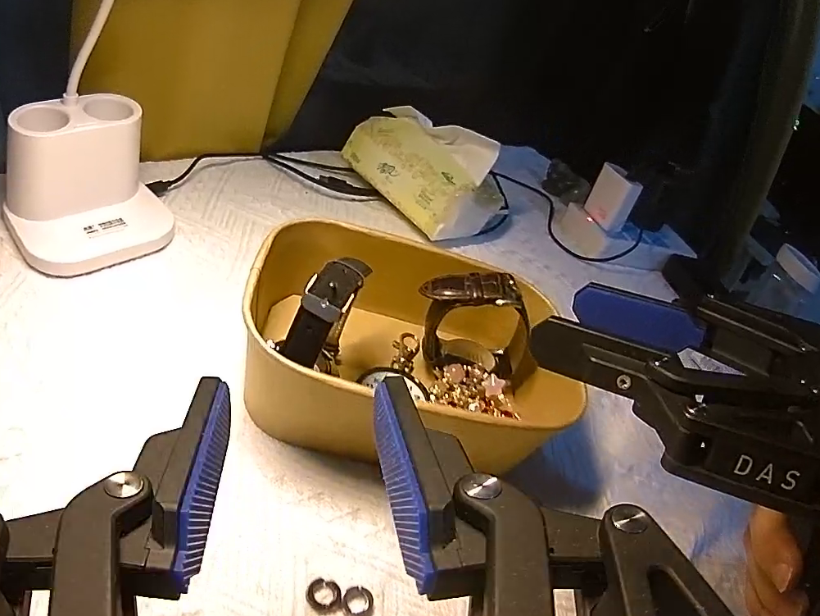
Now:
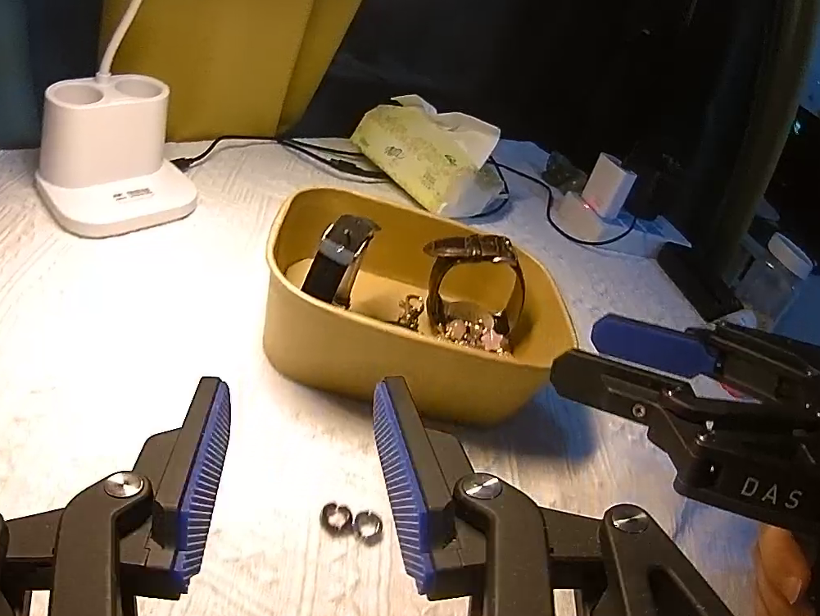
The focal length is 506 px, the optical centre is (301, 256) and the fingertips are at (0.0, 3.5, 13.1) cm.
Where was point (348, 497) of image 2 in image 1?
[336, 570]
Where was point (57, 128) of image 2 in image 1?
[22, 157]
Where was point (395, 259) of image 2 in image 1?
[388, 297]
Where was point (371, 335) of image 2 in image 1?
[361, 400]
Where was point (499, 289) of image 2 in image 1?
[500, 328]
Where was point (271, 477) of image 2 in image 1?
[255, 548]
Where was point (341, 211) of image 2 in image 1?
[328, 249]
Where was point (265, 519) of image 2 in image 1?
[249, 597]
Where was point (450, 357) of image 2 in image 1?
[449, 419]
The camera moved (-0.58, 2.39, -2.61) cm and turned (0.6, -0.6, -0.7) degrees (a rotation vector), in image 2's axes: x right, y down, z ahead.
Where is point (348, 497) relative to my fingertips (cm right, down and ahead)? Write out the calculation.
Same point in image 1: (336, 570)
Lens distortion: too large to triangulate
Depth ≈ 19.7 cm
Right of the camera ≈ 2.0 cm
Down from the camera ≈ 10.2 cm
From the fingertips = (right, down, depth) - fingertips = (2.0, 10.2, 19.7) - (0.0, 3.5, 13.1) = (2.0, 6.7, 6.6) cm
Would closing now pinch that exact spot? no
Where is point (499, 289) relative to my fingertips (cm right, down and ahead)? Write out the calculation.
Same point in image 1: (500, 328)
Lens distortion: small
Corrected for the turn = (500, 328) rotated by (-0.6, 0.6, 0.7) degrees = (506, 336)
Shift in y = 336 - 289 = 47 px
Pixels from centre = 336 - 256 = 80 px
Depth = (focal length * move down - pixels from centre * move ahead) / shift = (506 * 2.39 - 80 * (-2.61)) / 47 = (1209.34 - (-208.8)) / 47 = 1418.14 / 47 = 30.2 cm
Right of the camera ≈ 12.5 cm
Down from the camera ≈ 2.1 cm
From the fingertips = (right, down, depth) - fingertips = (12.5, 2.1, 30.2) - (0.0, 3.5, 13.1) = (12.5, -1.4, 17.1) cm
Would closing now pinch that exact spot? no
